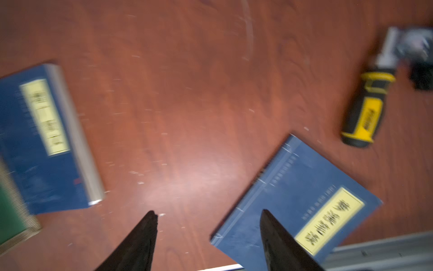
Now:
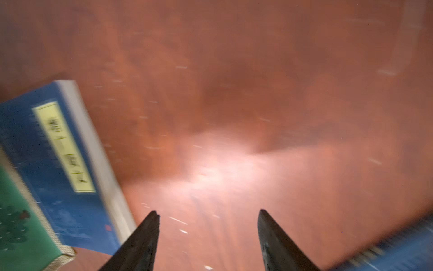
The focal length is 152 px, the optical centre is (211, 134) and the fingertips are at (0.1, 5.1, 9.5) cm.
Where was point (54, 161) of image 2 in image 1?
[33, 128]
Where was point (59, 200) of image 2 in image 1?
[32, 167]
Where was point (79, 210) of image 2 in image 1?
[51, 173]
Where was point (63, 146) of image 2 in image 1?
[45, 113]
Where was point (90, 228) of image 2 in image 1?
[60, 187]
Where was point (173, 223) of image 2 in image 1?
[133, 176]
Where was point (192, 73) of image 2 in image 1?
[143, 60]
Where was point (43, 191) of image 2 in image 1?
[19, 160]
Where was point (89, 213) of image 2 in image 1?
[60, 172]
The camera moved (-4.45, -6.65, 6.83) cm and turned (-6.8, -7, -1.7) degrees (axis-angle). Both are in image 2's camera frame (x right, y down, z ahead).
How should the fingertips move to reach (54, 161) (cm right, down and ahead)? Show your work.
Same point in image 1: (33, 128)
Lens distortion: small
Corrected for the turn = (33, 128) rotated by (6.8, 7, 1.7) degrees = (70, 107)
Shift in y = 107 - 161 = -54 px
Pixels from centre = 107 - 134 = -27 px
Depth = (focal length * move down - pixels from centre * move ahead) / shift = (152 * (-6.65) - (-27) * 6.83) / (-54) = (-1010.8 - (-184.41)) / (-54) = -826.39 / (-54) = 15.3 cm
Right of the camera ~ -15.9 cm
Down from the camera ~ 2.5 cm
Offset = (right, down, depth) - fingertips = (-15.9, 2.5, 15.3) - (0.1, 5.1, 9.5) = (-16.0, -2.6, 5.8) cm
If I closed now, would that point be between the fingertips? no
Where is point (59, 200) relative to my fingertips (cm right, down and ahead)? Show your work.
Same point in image 1: (32, 167)
Lens distortion: small
Corrected for the turn = (32, 167) rotated by (6.8, 7, 1.7) degrees = (73, 141)
Shift in y = 141 - 200 = -59 px
Pixels from centre = 141 - 134 = 7 px
Depth = (focal length * move down - pixels from centre * move ahead) / shift = (152 * (-6.65) - 7 * 6.83) / (-59) = (-1010.8 - 47.81) / (-59) = -1058.61 / (-59) = 17.9 cm
Right of the camera ~ -18.0 cm
Down from the camera ~ 7.3 cm
Offset = (right, down, depth) - fingertips = (-18.0, 7.3, 17.9) - (0.1, 5.1, 9.5) = (-18.1, 2.2, 8.4) cm
If I closed now, would that point be between the fingertips? no
